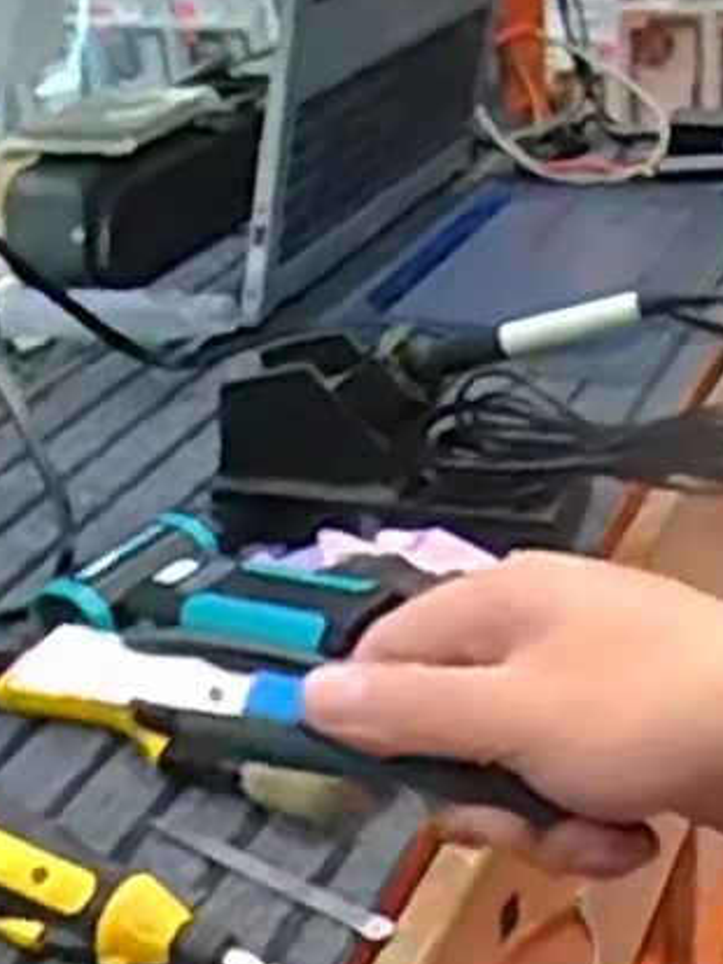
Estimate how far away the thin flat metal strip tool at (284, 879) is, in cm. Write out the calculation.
Opposite edges: (156, 820), (391, 935)
Physical size across the line of sight: about 8.5 cm
Size in the image = sqrt((391 - 156)^2 + (935 - 820)^2) = 262 px
Focal length: about 1730 px
Depth = focal length * physical size / size in the image = 1730 * 8.5 / 262 = 56.1 cm
